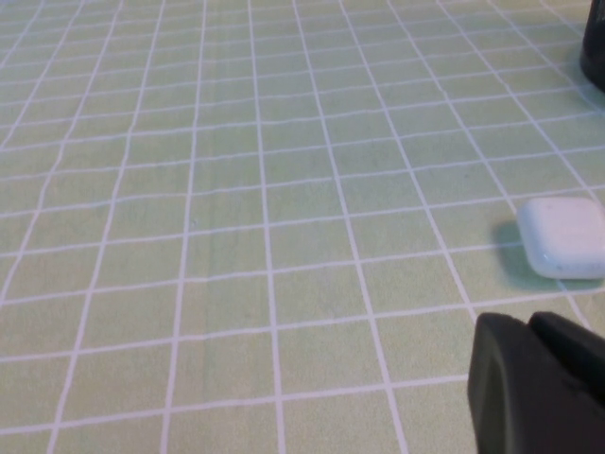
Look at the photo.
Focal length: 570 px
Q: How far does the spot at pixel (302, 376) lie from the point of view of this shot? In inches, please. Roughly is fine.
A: 10
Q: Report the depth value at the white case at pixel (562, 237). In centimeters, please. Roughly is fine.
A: 28
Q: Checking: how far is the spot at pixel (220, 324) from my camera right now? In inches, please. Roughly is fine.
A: 11
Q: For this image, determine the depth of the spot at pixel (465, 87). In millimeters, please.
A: 448
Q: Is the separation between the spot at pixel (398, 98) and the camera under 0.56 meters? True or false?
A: true
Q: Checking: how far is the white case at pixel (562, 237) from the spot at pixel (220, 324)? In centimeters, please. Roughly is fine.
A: 17
